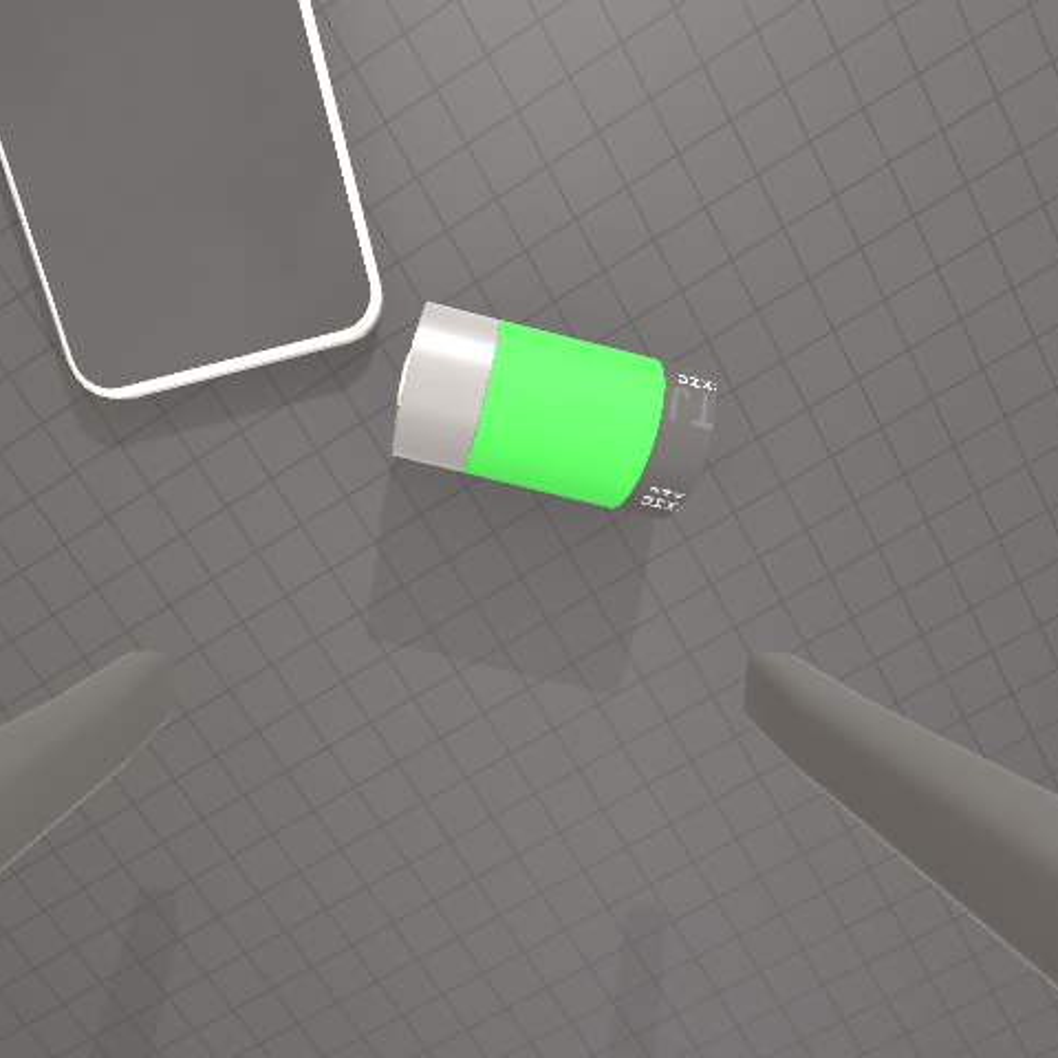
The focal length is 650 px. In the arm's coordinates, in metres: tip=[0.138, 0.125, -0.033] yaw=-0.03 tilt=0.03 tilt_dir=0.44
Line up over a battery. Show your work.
Battery: at (554, 413)
Going straight down, the gripper lands at: (451, 619)
Offset right in the image: about 0.019 m
Offset up in the image: about 0.052 m
Image right, in the arm's axes = (cos(yaw), sin(yaw)) = (cos(-0.03), sin(-0.03)) = (1.000, -0.030)
Image up, in the arm's axes = (-sin(yaw), cos(yaw)) = (0.030, 1.000)
Move = offset right * image right + offset up * image up = 0.019 * (1.000, -0.030) + 0.052 * (0.030, 1.000) = (0.021, 0.051) m
Target = tip + move = (0.138, 0.125) + (0.021, 0.051) = (0.159, 0.176) m
Length of the move = sqrt(0.021^2 + 0.051^2) = 0.055 m
Already lined up (within 0.02 m)? 0.055 >= 0.02, so no
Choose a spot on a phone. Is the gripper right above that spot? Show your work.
Phone: at (177, 181)
Going straight down, the gripper lands at: (451, 619)
Offset right in the image: about -0.059 m
Offset up in the image: about 0.101 m
Image right, in the arm's axes = (cos(yaw), sin(yaw)) = (cos(-0.03), sin(-0.03)) = (1.000, -0.030)
Image up, in the arm's axes = (-sin(yaw), cos(yaw)) = (0.030, 1.000)
Move = offset right * image right + offset up * image up = -0.059 * (1.000, -0.030) + 0.101 * (0.030, 1.000) = (-0.056, 0.103) m
Target = tip + move = (0.138, 0.125) + (-0.056, 0.103) = (0.082, 0.228) m
Length of the move = sqrt((-0.056)^2 + 0.103^2) = 0.117 m
Lined up (within 0.02 m)? 0.117 >= 0.02, so no
